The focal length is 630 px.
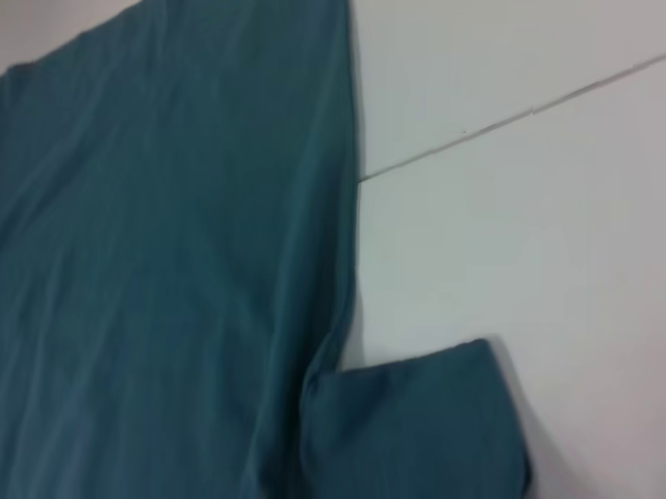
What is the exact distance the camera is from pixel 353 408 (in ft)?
0.862

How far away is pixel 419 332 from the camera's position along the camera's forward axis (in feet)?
0.899

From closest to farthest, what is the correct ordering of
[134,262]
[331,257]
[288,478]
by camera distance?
[288,478] < [331,257] < [134,262]

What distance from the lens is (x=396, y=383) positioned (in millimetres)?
262

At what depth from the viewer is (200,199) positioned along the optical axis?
391mm

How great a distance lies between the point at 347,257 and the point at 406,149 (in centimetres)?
7.0

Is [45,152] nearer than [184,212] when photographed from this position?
No

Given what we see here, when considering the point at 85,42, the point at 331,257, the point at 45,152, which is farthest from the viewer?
the point at 85,42

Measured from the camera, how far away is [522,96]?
31.8cm

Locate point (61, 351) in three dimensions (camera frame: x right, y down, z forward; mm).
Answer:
(-164, 59, 375)

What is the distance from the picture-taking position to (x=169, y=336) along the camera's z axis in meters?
0.341

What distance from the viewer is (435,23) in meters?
0.380

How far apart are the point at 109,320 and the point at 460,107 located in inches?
9.15

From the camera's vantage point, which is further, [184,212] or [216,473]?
[184,212]

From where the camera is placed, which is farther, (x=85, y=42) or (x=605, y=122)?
(x=85, y=42)

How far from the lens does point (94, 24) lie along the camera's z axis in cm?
60.3

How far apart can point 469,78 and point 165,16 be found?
1.028ft

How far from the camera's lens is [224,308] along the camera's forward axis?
333mm

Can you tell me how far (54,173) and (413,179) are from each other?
30.6cm

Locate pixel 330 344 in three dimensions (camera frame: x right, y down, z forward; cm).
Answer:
(-0.4, 4.2, 28.5)

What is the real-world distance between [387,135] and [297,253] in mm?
83

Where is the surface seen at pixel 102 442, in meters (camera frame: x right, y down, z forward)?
(-0.120, 0.097, 0.323)

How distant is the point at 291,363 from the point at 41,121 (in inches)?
15.21
